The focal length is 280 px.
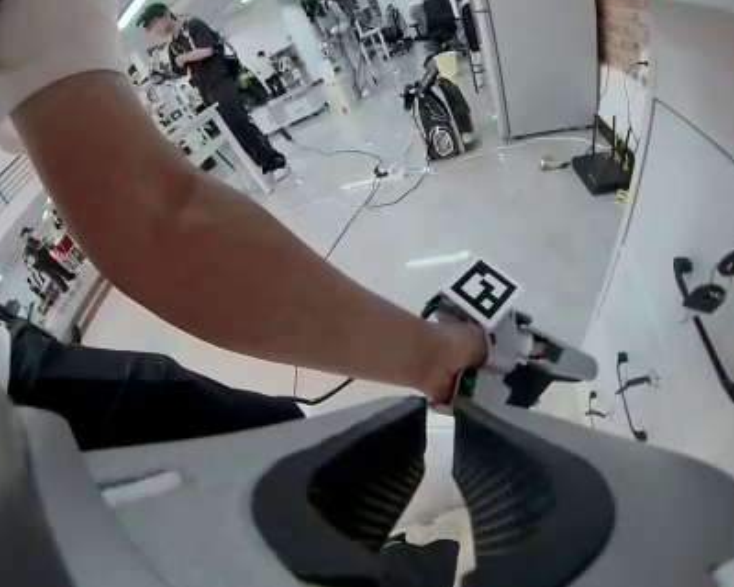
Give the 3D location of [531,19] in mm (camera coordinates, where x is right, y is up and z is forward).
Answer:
(645, 1203, 734)

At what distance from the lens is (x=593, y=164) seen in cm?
83.6

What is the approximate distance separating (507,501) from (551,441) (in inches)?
1.02

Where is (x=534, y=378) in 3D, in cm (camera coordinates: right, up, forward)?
(15.4, -8.5, 22.7)

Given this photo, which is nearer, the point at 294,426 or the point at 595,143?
the point at 294,426

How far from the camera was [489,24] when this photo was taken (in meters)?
0.822

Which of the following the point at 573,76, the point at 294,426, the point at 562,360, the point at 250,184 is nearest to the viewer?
the point at 294,426

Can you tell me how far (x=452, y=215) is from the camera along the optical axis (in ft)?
3.595

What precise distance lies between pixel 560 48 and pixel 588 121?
0.431m

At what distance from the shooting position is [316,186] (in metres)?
1.804

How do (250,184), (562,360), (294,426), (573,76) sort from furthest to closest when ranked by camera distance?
(250,184), (573,76), (562,360), (294,426)

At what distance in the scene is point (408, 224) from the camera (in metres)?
1.188

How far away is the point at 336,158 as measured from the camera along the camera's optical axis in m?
1.921

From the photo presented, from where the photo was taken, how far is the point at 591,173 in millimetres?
820

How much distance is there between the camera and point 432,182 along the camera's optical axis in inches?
50.35

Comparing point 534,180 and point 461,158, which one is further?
point 461,158

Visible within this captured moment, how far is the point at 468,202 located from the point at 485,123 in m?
0.744

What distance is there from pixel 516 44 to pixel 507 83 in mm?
193

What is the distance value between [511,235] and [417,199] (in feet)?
1.685

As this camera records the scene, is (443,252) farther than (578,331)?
Yes

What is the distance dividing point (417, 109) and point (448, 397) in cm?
144.2

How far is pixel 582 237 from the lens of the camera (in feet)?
2.483

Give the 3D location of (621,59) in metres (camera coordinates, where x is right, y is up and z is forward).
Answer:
(0.997, 0.977, 0.604)
